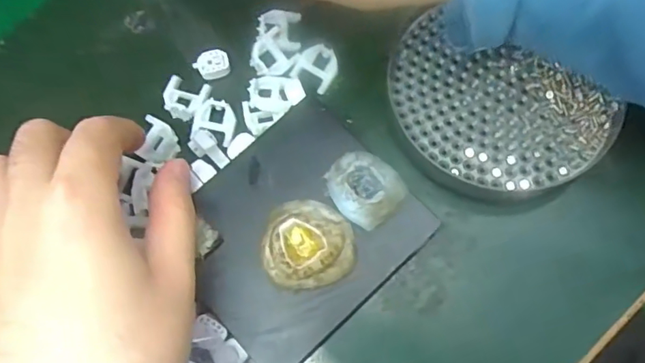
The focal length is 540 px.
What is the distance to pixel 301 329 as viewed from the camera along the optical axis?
0.24 m

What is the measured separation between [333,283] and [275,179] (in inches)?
2.20

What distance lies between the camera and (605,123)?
0.868ft

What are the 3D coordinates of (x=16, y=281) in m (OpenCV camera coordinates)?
(-0.101, 0.033, 0.178)

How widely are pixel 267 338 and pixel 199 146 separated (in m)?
0.10

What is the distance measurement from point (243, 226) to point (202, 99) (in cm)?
7.9

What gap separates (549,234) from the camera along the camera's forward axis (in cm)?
28.3

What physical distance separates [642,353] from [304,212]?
0.31m

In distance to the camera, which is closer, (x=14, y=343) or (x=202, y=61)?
(x=14, y=343)

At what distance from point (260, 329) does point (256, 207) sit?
0.06m

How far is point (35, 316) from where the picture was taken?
17.5cm

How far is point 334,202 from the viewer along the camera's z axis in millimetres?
250

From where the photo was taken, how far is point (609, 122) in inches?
10.41

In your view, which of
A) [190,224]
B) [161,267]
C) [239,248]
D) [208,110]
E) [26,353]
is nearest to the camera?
[26,353]

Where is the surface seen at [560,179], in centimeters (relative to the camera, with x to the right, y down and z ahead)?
(11.5, -0.1, 26.1)

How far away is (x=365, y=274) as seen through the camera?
0.24 m

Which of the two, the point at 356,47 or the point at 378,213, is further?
the point at 356,47

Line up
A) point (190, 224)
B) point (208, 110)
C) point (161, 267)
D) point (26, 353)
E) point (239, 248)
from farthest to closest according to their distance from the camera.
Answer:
point (208, 110)
point (239, 248)
point (190, 224)
point (161, 267)
point (26, 353)

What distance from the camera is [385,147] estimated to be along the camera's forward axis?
283mm

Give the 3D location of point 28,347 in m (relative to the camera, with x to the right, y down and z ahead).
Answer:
(-0.095, 0.054, 0.174)

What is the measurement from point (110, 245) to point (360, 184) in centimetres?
11.7

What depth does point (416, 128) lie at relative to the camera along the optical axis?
27.1 centimetres

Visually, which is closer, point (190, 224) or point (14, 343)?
point (14, 343)
